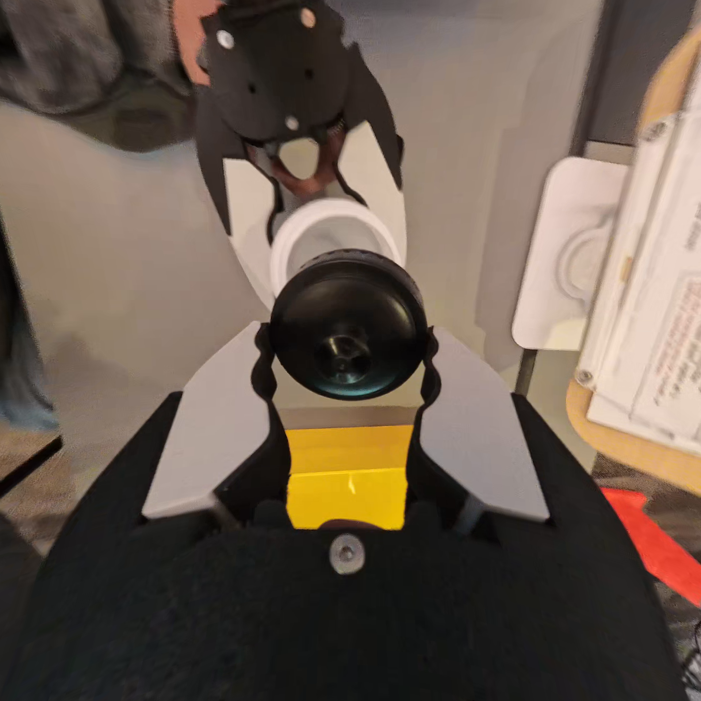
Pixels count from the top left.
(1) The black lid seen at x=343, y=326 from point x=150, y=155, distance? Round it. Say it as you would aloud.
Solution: Thirty centimetres
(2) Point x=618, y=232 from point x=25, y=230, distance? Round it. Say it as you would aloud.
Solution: Fifty-two centimetres
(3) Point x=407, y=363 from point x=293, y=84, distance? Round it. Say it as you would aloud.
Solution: Fifteen centimetres
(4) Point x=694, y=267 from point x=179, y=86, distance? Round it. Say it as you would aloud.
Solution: Forty-two centimetres
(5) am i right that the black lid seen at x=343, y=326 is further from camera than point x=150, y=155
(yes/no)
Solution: No
